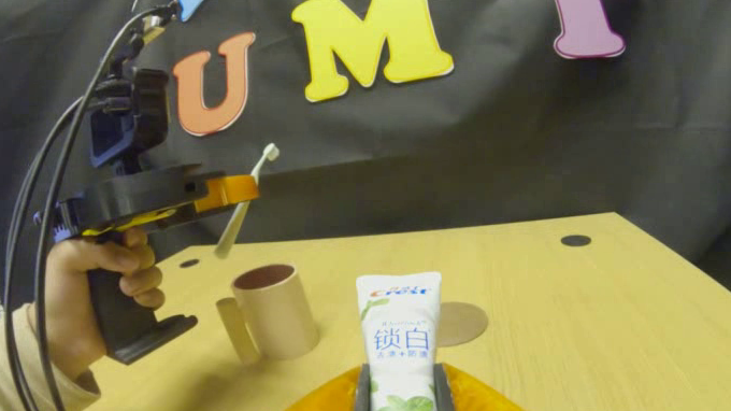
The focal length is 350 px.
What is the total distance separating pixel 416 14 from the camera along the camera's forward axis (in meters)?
0.637

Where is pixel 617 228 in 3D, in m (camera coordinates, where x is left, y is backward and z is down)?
(-0.443, -0.493, 0.044)

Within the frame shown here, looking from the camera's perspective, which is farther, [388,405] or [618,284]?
[618,284]

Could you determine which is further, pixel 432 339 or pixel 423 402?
pixel 432 339

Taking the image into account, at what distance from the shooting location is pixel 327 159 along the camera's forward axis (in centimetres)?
77.9

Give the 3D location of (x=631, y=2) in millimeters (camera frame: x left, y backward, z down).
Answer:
(-507, -415, -479)

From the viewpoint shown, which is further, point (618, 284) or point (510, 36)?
point (510, 36)

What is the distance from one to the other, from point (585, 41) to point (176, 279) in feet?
3.298

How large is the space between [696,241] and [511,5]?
0.695 metres

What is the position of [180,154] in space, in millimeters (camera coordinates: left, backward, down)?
(571, -938, -177)

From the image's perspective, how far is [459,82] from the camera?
640 mm

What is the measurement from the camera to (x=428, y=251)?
22.87 inches

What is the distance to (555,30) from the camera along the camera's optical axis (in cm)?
51.7

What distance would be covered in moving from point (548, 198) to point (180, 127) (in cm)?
102.0

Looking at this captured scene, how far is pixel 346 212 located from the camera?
2.610 ft

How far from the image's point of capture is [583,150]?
57.0 centimetres

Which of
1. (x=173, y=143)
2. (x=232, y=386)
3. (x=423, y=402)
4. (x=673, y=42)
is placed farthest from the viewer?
(x=173, y=143)

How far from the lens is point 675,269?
30.2 centimetres

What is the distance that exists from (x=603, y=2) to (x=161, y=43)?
128.6cm

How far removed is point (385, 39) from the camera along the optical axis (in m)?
0.680

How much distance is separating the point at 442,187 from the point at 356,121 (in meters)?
0.250

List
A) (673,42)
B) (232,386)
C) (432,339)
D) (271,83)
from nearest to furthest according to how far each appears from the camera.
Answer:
(432,339), (232,386), (673,42), (271,83)

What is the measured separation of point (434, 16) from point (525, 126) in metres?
0.329
